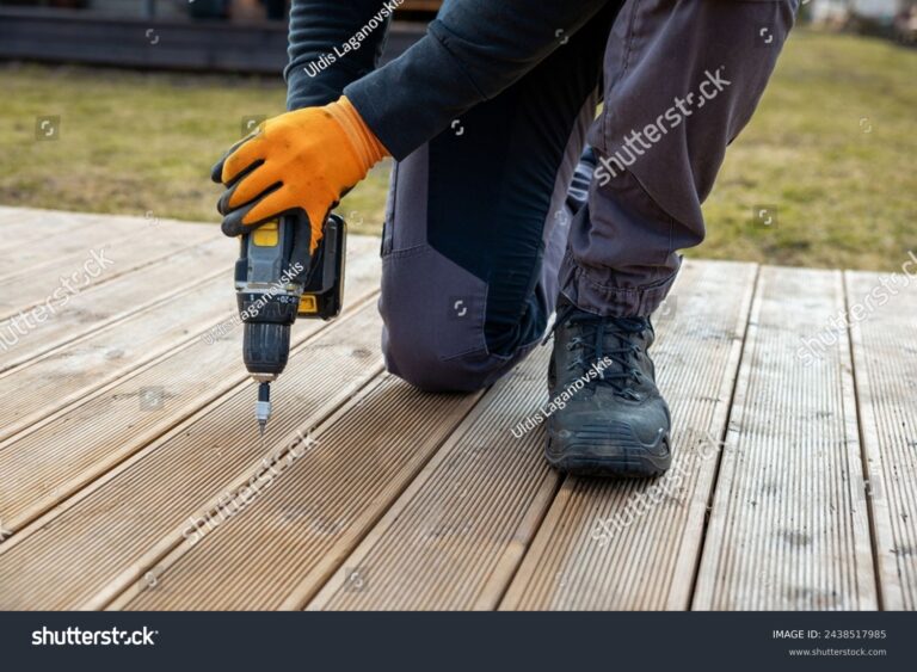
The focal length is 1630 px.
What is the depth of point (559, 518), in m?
1.587
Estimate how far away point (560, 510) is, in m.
1.605
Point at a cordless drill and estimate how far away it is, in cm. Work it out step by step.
Location: (285, 293)
Opposite edges: (262, 436), (307, 219)
Size in pixels = sqrt((307 - 262)^2 + (436 - 219)^2) = 222 px
Real size: about 22.6 cm
Distance = focal length * real size / size in pixels = 1630 * 22.6 / 222 = 165.9 cm
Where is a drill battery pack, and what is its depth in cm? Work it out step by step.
Location: (326, 275)
Opposite edges: (317, 316), (339, 217)
Size in pixels = sqrt((339 - 317)^2 + (316 - 217)^2) = 101 px
Real size: about 11.1 cm
Distance = focal length * real size / size in pixels = 1630 * 11.1 / 101 = 179.1 cm
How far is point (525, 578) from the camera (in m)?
1.477
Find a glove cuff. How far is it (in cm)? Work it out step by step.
Location: (357, 134)
Opposite edges: (337, 100), (376, 162)
Size in pixels = sqrt((376 - 337)^2 + (162 - 100)^2) = 73 px
Real size: about 7.5 cm
Distance = focal length * real size / size in pixels = 1630 * 7.5 / 73 = 167.5 cm
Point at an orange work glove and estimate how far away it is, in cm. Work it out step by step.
Location: (296, 167)
Opposite edges: (217, 208), (368, 129)
Size in pixels = sqrt((368 - 217)^2 + (208 - 129)^2) = 170 px
Real size: about 17.1 cm
Distance = focal length * real size / size in pixels = 1630 * 17.1 / 170 = 164.0 cm
